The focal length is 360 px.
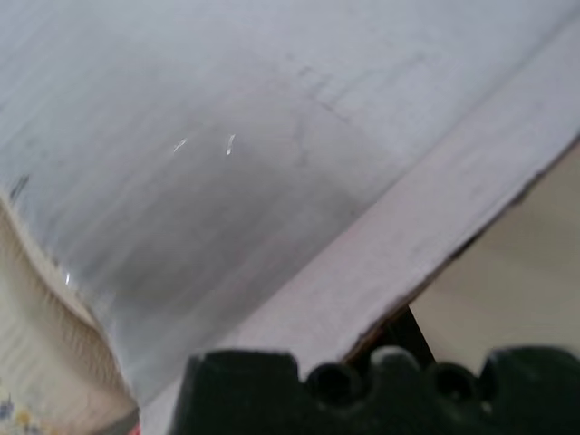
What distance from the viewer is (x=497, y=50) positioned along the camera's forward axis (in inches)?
5.97

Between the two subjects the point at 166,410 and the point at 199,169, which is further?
the point at 199,169

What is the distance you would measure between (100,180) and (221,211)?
54mm

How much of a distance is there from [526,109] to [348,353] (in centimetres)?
11.9

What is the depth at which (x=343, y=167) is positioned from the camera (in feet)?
0.525

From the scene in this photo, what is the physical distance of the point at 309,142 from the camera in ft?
0.550

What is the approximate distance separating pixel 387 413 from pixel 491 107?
13.9cm

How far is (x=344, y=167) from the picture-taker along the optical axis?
16.0 cm

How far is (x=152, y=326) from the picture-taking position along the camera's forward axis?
14.0 cm

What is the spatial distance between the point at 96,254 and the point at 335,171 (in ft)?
0.352

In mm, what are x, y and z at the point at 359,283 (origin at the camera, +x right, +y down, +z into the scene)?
(20, 18, 96)

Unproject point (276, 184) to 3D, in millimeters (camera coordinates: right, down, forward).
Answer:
(-4, -15, 163)

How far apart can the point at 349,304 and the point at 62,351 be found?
0.124 meters

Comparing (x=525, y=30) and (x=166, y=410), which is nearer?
(x=166, y=410)

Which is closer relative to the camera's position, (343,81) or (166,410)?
(166,410)

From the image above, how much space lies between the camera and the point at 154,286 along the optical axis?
0.478 ft

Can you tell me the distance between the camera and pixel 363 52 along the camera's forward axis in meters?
0.167

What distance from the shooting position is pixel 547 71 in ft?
0.457

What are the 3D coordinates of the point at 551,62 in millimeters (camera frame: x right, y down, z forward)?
(106, -62, 141)

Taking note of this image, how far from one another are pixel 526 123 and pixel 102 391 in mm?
190

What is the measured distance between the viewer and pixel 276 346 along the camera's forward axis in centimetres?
10.8
